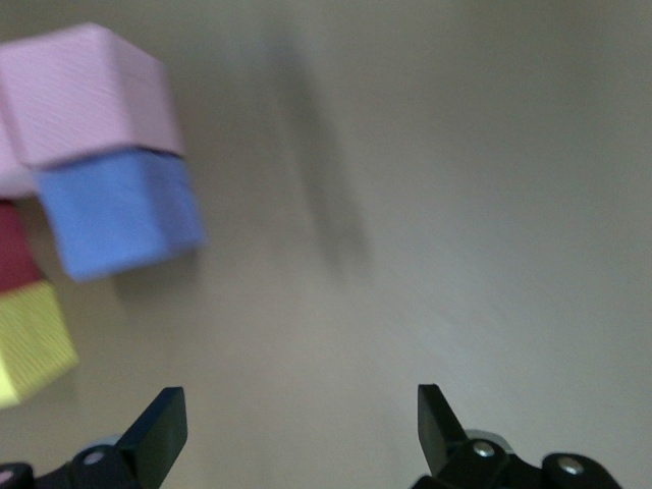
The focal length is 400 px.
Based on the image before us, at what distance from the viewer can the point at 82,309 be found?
0.923 ft

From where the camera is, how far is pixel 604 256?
0.859 ft

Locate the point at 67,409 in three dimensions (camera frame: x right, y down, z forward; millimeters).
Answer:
(-195, 122, 292)

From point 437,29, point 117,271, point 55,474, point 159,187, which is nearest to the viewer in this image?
point 55,474

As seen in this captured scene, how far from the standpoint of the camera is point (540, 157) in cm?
25.5

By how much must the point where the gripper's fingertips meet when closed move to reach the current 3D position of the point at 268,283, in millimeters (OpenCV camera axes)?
(-31, -34, 110)

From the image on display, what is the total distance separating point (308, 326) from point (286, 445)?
0.093 m

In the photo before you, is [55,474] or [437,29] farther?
[437,29]

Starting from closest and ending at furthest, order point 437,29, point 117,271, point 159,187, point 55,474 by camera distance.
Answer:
1. point 55,474
2. point 159,187
3. point 437,29
4. point 117,271

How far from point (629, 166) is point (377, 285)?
180 mm

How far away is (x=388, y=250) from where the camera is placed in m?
0.267

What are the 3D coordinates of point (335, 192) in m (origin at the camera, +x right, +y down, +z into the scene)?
(0.005, -0.036, 0.263)

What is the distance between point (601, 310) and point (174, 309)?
296 mm

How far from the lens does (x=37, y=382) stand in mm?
246

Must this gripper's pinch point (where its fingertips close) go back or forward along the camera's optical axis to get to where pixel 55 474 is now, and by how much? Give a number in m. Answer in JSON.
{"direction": "back", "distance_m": 0.061}

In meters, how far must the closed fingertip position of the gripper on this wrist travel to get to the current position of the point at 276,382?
0.128

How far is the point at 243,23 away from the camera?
0.252m

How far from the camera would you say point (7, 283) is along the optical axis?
250mm

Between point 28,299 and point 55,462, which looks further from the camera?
point 55,462

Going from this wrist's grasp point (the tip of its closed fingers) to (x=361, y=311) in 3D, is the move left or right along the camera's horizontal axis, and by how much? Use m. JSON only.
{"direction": "right", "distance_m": 0.033}

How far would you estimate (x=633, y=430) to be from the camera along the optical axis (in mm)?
278

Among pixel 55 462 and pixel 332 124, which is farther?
pixel 55 462

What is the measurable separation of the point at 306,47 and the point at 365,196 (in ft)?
0.337

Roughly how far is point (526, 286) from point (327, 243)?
0.138 meters

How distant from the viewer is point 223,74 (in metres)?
0.256

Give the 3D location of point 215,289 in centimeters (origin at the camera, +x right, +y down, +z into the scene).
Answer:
(-7.9, 3.1, 27.6)

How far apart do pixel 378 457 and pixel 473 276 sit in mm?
150
